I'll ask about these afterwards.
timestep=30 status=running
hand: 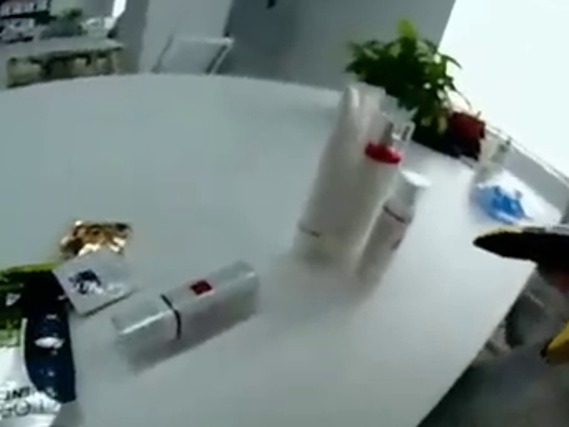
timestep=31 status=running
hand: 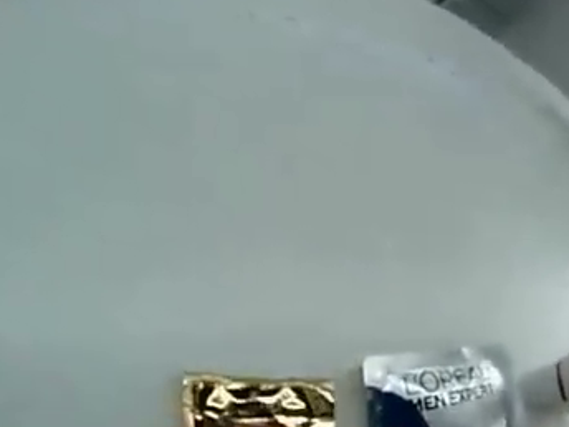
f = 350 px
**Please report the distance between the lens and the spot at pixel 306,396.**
0.129 meters.

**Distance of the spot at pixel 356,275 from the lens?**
0.173 meters.

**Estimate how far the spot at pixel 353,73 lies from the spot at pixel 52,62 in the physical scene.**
0.257 meters.

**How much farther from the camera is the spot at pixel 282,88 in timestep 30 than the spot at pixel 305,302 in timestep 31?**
1.122 meters.

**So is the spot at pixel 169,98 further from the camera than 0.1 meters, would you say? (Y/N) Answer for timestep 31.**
Y.

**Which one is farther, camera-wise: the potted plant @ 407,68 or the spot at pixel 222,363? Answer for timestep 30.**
The potted plant @ 407,68.

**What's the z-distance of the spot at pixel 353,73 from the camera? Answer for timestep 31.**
0.307 meters.

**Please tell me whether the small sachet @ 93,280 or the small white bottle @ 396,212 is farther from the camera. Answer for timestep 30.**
The small white bottle.

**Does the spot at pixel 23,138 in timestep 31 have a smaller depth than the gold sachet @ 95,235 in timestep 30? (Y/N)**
Y.

